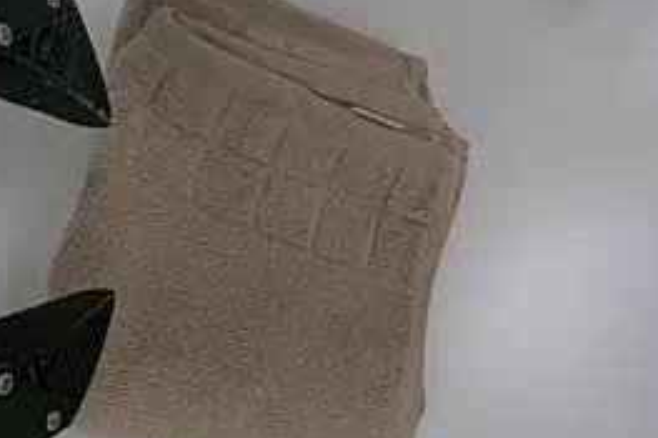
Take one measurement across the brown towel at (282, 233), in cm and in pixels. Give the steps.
True size: about 16.1 cm
Endpoints: (88, 180), (430, 274)
Size in the image = sqrt((430 - 88)^2 + (274 - 180)^2) = 355 px
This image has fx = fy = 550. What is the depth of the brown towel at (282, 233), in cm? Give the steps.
Distance = focal length * true size / size in the image = 550 * 16.1 / 355 = 24.9 cm
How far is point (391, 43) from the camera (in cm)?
31.7
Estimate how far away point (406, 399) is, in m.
0.254
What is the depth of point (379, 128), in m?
0.261
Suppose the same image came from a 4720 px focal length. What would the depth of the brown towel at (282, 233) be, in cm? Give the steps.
Distance = focal length * true size / size in the image = 4720 * 16.1 / 355 = 214.1 cm
